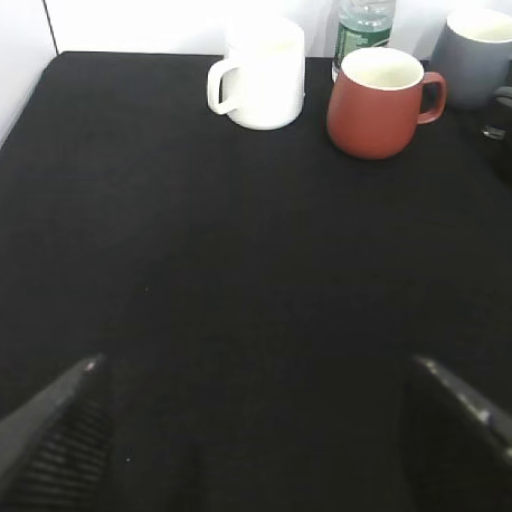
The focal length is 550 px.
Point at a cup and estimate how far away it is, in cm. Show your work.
Pixel: (373, 117)
Edge pixels: (369, 159), (403, 53)
Size in pixels = √((403 − 369)² + (159 − 53)²) = 111 px
True size ≈ 10.6 cm
Depth = focal length × true size / size in pixels = 550 × 10.6 / 111 = 52.5 cm
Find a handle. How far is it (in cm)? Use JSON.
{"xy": [428, 116], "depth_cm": 56.7}
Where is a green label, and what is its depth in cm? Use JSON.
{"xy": [351, 39], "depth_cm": 58.6}
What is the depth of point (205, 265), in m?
0.449
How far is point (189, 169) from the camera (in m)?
0.532
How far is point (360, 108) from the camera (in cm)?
51.2
